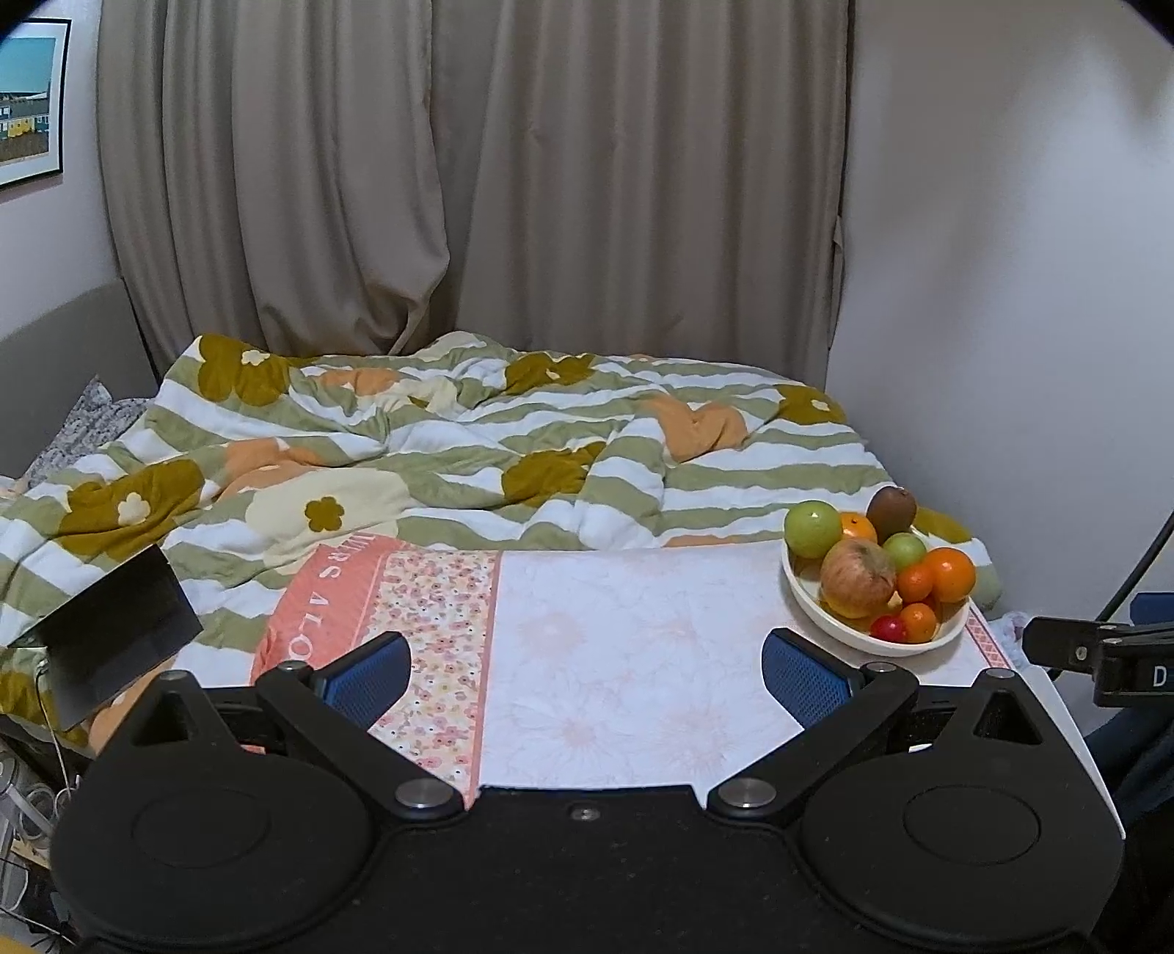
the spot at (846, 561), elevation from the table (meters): 0.063
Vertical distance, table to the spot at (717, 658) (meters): 0.000
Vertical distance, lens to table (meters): 0.340
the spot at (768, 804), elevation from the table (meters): 0.276
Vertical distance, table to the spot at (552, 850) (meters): 0.278
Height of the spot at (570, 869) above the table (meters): 0.280
